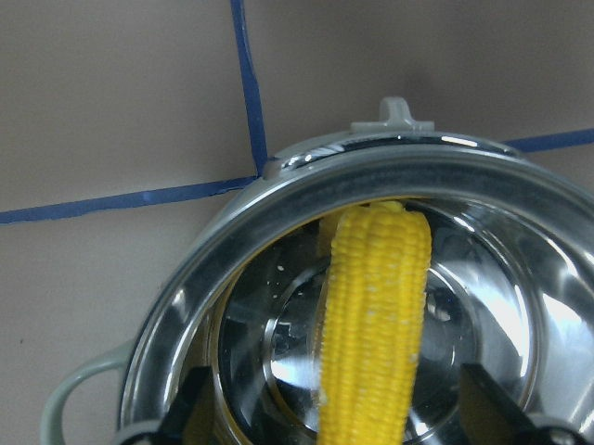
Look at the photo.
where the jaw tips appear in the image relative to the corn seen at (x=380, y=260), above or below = below
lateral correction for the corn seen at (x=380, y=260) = right
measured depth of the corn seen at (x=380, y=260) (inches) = 7.2
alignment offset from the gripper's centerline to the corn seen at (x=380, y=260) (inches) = right: 0.9, up: 1.6
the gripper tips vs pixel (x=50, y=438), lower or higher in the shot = higher
